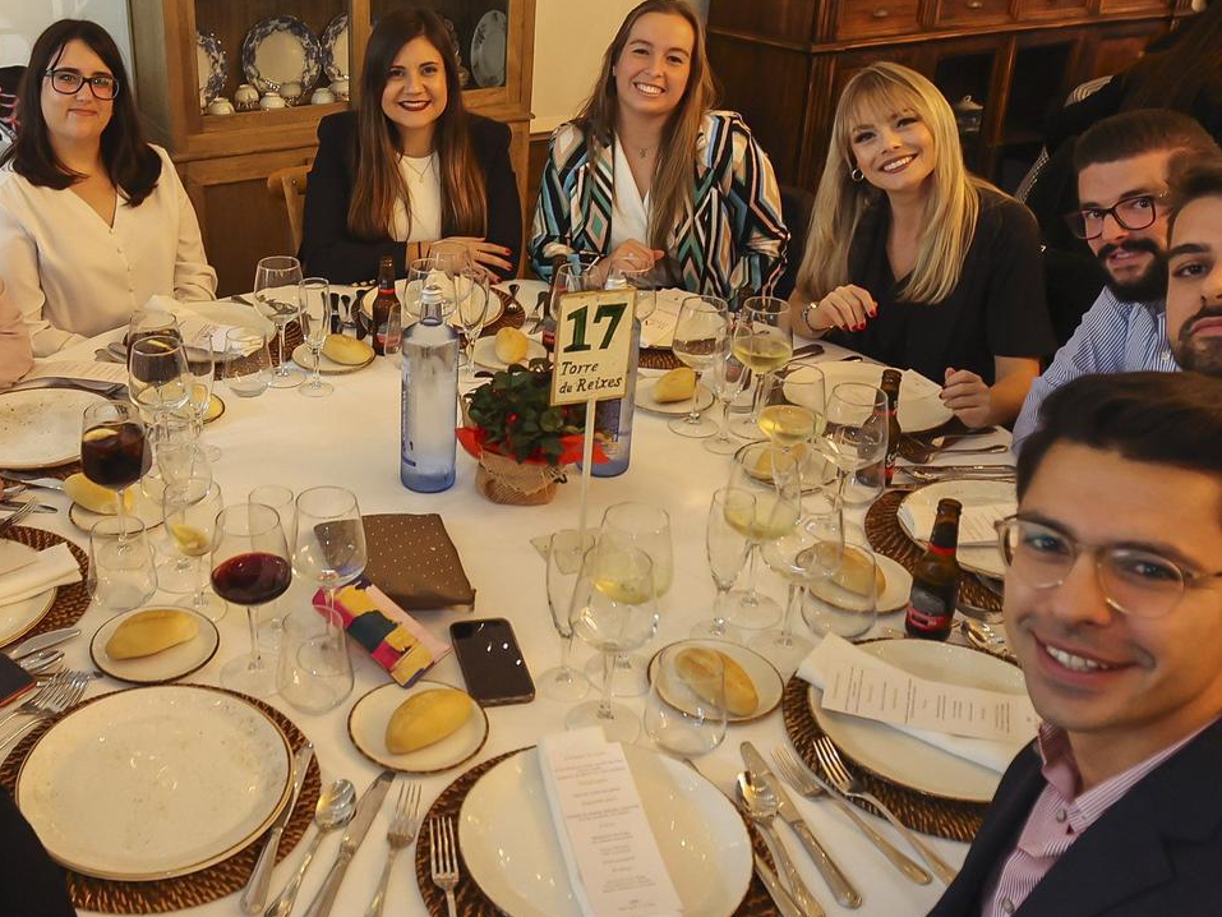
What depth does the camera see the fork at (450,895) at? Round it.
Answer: About 1.1 m
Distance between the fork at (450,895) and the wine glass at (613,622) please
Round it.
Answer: About 0.3 m
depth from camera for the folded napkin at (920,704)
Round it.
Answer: About 1.3 m
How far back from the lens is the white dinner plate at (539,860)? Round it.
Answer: About 1.2 m
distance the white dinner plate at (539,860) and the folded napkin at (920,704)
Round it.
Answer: About 0.4 m
